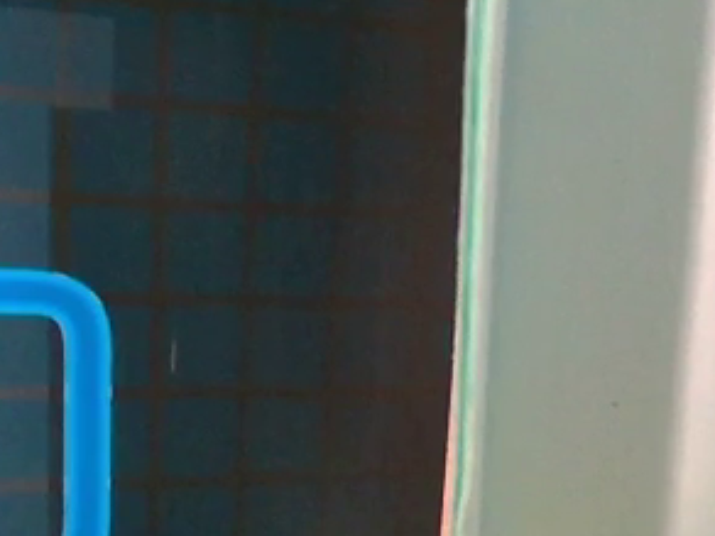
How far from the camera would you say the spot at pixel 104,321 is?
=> Estimated at 378 millimetres.
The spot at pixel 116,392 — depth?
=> Roughly 383 millimetres.
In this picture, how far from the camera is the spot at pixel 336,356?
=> Around 398 millimetres.
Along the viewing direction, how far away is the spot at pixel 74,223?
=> Roughly 372 millimetres.
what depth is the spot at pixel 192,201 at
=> The spot at pixel 192,201 sits about 379 millimetres away.
